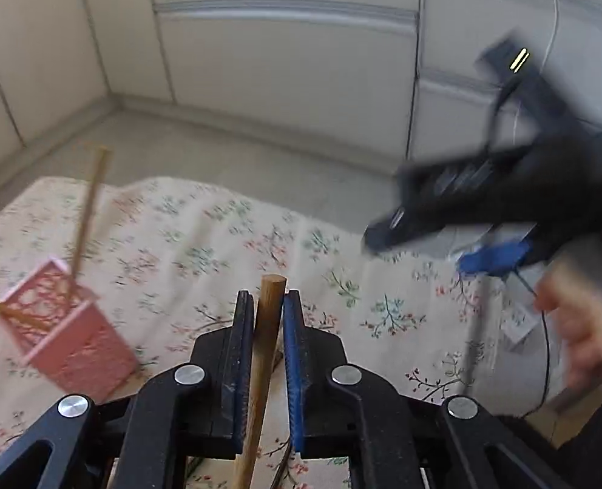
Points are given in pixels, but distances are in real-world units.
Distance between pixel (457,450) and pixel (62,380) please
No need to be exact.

27 cm.

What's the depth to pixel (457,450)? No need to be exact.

6 cm.

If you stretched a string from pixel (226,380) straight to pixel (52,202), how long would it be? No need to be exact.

52 cm.

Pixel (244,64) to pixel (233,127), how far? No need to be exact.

24 cm.

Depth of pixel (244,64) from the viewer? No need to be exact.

84 cm.

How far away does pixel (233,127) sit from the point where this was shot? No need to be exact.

106 cm.

